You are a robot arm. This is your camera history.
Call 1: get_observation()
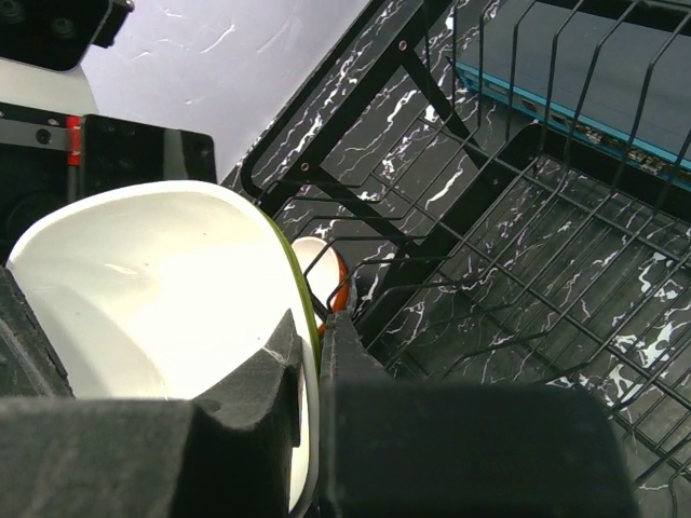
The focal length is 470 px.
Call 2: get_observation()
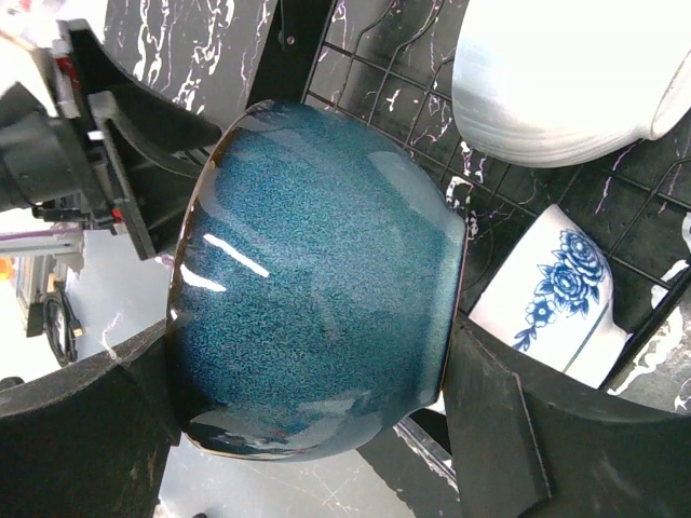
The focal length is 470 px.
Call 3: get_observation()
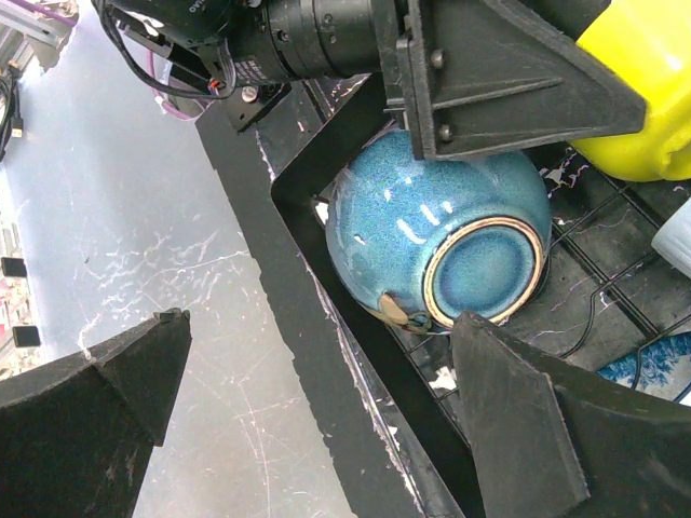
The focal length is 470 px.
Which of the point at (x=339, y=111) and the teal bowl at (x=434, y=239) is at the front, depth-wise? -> The teal bowl at (x=434, y=239) is closer to the camera.
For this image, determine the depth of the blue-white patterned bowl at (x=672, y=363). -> Somewhere near 9.0 inches.
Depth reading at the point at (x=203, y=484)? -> The camera is 16.9 inches from the point at (x=203, y=484).
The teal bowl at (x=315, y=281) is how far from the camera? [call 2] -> 4.3 inches or so.
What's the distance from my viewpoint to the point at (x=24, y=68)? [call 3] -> Depth: 28.3 inches.
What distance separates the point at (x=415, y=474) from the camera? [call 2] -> About 14.1 inches.
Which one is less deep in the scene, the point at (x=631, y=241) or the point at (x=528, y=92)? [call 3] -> The point at (x=528, y=92) is the nearer one.
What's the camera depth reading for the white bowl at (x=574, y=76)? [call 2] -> About 6.0 inches.
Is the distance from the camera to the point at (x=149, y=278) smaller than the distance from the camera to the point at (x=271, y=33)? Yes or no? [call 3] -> no
